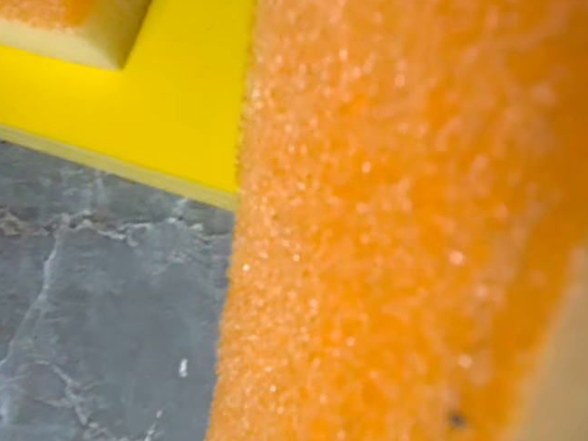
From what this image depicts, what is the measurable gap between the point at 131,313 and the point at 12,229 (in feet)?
0.15

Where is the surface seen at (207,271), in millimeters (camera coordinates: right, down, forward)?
(-20, 12, 148)

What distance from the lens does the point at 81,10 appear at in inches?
5.87

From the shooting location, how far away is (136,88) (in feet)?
0.52

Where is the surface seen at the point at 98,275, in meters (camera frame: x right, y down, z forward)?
(-0.048, 0.014, 0.158)

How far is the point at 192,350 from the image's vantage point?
14.2 cm

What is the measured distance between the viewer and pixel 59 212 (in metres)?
0.17

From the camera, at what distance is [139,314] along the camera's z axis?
15.0cm

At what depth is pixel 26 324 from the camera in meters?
0.16

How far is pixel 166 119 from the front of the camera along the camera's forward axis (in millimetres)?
152

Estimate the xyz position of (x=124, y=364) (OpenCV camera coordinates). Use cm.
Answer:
(-4.0, 3.3, 14.7)

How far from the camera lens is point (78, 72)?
16.6 cm

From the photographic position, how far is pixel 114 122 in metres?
0.16
